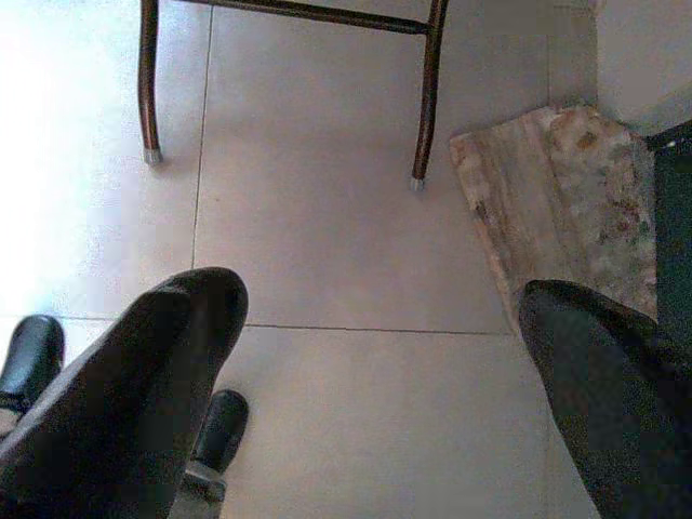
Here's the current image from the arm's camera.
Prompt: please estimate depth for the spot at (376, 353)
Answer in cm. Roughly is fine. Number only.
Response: 64

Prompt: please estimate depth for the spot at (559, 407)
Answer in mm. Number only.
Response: 87

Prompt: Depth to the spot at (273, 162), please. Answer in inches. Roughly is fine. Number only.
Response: 25

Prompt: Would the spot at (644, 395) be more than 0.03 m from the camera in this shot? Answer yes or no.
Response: Yes.

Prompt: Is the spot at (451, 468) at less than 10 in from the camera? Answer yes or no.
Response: No.

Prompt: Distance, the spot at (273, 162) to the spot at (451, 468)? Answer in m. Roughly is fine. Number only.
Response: 0.52

